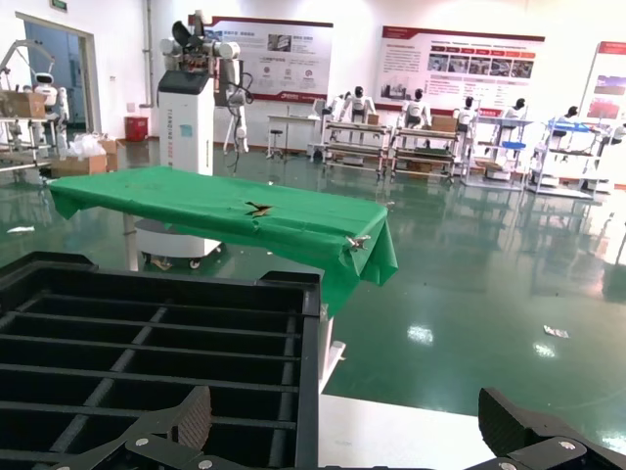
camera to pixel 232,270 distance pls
roughly 244 cm

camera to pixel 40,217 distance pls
roughly 314 cm

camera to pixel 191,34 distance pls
roughly 237 cm

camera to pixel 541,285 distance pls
roughly 274 cm

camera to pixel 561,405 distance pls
roughly 160 cm

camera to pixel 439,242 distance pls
roughly 342 cm

